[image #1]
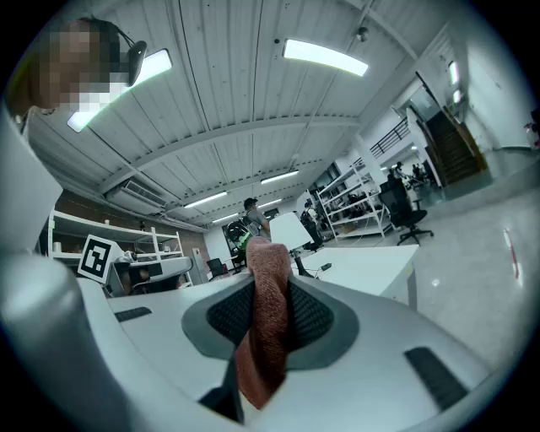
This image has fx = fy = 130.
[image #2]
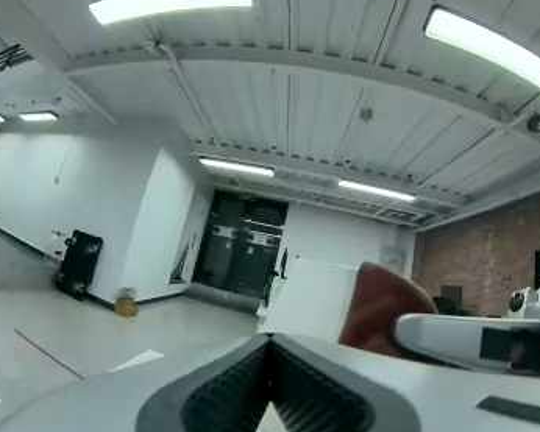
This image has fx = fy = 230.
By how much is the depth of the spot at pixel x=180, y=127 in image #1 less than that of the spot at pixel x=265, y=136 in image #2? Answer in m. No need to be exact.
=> 1.8 m
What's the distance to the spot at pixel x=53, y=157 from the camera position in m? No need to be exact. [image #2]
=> approximately 3.0 m
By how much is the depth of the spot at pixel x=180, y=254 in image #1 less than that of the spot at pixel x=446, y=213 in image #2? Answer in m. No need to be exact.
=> 0.5 m
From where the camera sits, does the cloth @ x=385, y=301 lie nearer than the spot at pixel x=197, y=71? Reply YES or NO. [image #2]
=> YES
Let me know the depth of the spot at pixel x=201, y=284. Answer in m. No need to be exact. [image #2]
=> approximately 4.5 m
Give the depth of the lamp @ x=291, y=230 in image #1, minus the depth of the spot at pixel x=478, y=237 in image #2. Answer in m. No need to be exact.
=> -2.2 m
